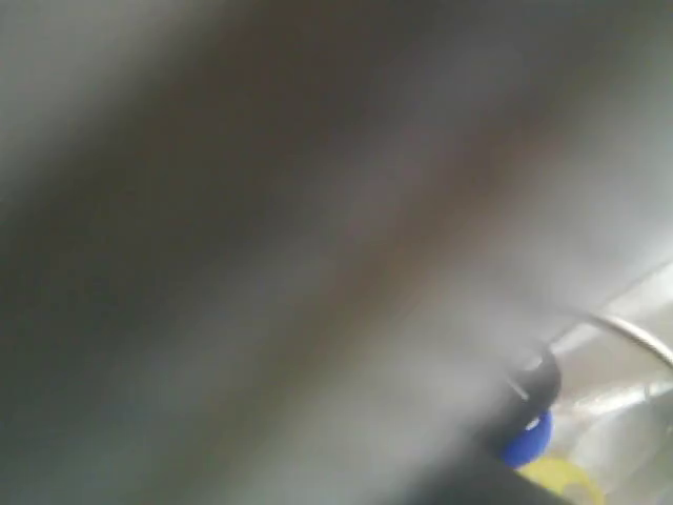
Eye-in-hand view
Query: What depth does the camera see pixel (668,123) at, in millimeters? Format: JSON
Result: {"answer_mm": 105}
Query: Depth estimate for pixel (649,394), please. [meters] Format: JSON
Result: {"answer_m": 0.124}
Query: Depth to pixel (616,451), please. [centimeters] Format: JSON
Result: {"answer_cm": 12.8}
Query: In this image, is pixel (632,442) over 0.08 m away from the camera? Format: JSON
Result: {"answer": true}
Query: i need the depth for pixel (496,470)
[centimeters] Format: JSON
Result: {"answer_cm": 6.4}
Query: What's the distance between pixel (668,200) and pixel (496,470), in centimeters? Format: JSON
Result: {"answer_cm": 7.5}
